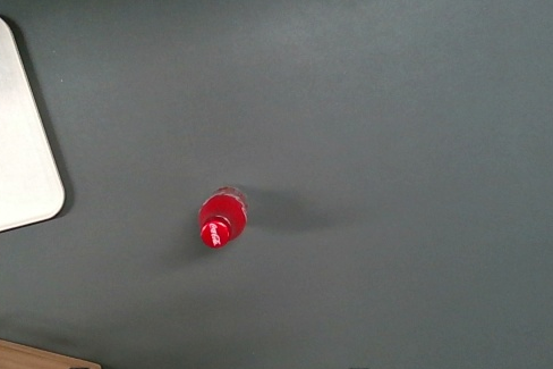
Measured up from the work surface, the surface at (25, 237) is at 0.0 cm.
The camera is 57.8 cm above the work surface.
